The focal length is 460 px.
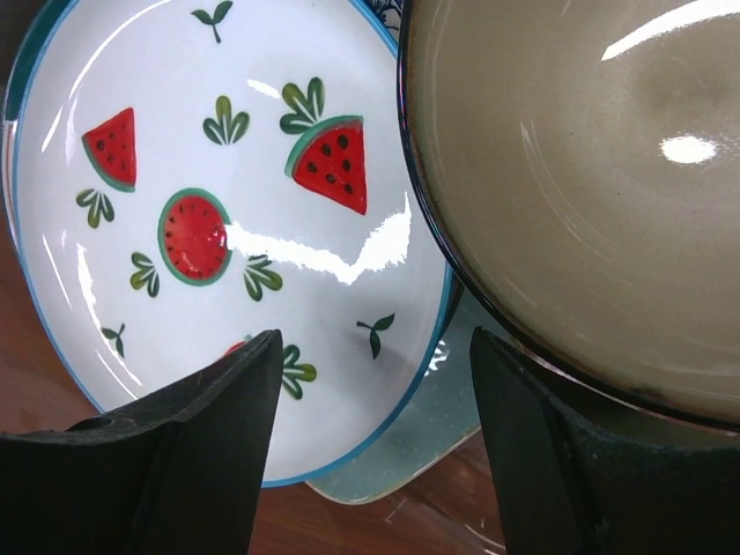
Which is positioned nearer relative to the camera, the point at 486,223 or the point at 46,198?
the point at 486,223

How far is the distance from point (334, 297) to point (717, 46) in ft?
0.431

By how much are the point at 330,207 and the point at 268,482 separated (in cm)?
11.0

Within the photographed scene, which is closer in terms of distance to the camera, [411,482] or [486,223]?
[486,223]

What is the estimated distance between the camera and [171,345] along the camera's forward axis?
20.3cm

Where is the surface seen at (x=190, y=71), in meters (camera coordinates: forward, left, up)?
(0.173, 0.073, 0.082)

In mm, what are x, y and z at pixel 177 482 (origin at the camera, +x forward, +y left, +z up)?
(72, 32, -32)

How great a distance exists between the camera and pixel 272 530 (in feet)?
0.947

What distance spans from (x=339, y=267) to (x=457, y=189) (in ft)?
0.233

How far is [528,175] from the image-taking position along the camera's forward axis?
0.113 meters

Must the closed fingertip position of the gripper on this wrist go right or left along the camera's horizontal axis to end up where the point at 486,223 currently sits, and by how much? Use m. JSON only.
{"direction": "right", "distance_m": 0.026}

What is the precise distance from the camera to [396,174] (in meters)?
0.148

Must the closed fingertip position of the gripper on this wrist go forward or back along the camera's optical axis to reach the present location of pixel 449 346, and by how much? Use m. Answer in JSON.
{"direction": "forward", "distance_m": 0.059}

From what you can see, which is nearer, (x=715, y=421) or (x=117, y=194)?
(x=715, y=421)

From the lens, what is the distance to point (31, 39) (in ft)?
0.613

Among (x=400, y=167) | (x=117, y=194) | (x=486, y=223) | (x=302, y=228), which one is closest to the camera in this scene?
(x=486, y=223)

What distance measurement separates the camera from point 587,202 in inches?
4.66

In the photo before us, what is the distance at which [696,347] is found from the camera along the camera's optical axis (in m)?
0.095

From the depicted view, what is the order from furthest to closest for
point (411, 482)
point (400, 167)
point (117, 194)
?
point (411, 482) > point (117, 194) > point (400, 167)

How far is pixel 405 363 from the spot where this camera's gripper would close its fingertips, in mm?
16

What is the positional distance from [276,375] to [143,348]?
10.3 centimetres

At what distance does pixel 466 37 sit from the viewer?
3.91 inches

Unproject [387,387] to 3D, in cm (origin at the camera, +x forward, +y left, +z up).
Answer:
(16.2, -0.3, -3.7)

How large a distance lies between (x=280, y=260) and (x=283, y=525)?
0.648 feet

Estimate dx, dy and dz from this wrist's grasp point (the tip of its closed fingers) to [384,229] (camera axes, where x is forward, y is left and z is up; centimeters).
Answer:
(0.4, -0.3, 3.6)

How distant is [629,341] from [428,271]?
6.5 cm

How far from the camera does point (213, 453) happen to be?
0.288 ft
